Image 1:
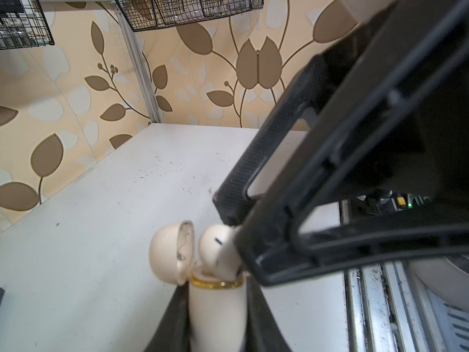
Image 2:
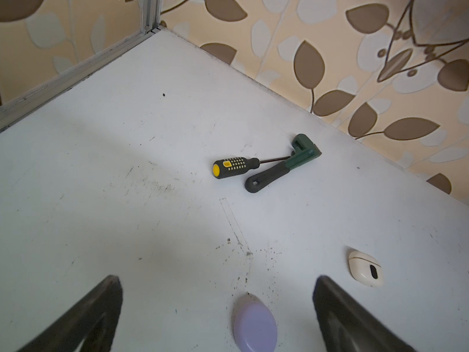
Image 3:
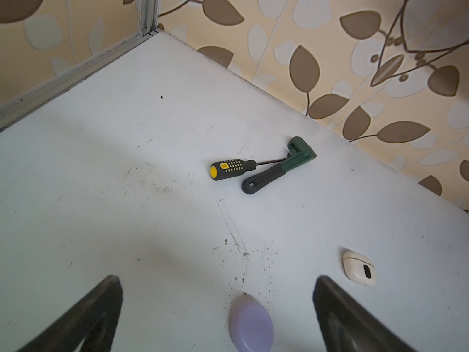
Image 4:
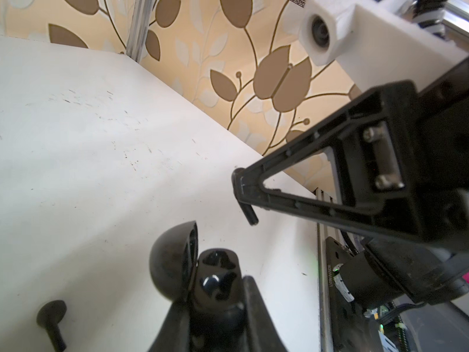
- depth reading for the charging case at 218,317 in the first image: 2.4 inches
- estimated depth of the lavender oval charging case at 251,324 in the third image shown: 8.4 inches
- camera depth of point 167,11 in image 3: 20.1 inches
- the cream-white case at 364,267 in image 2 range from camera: 12.7 inches
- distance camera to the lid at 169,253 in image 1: 2.7 inches
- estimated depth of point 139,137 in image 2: 11.5 inches
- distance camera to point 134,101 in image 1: 30.3 inches
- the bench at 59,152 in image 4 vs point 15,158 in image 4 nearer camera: point 15,158 in image 4
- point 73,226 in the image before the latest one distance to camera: 7.9 inches
